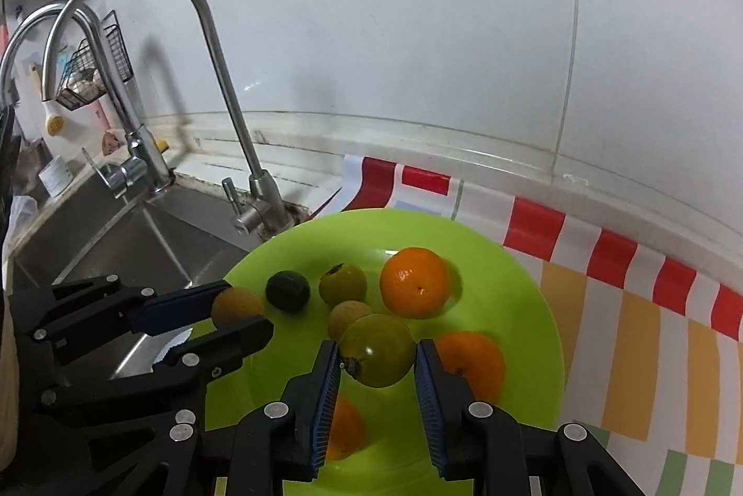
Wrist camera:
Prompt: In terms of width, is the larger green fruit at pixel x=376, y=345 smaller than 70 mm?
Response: yep

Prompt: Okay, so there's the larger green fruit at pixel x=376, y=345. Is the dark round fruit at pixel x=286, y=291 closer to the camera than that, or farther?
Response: farther

